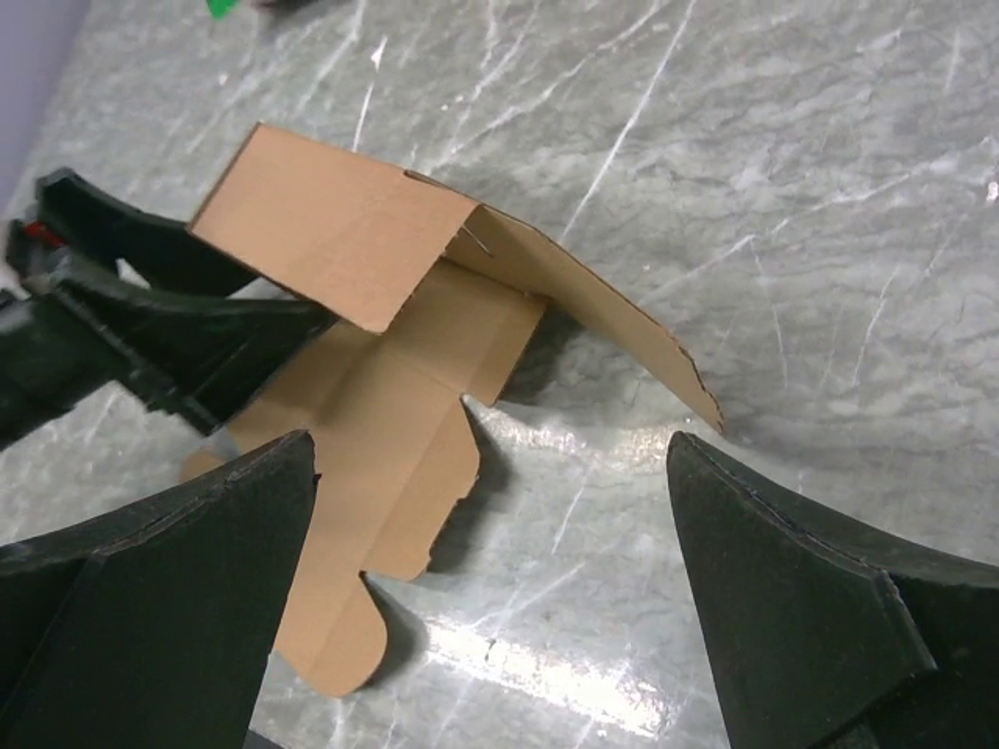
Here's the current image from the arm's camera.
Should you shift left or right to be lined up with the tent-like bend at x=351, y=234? Should be left.
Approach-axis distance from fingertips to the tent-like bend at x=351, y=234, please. 9.6 cm more.
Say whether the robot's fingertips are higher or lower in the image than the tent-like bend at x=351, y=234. The robot's fingertips are lower in the image.
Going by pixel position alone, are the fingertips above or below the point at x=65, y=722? In the image, the fingertips are above the point at x=65, y=722.
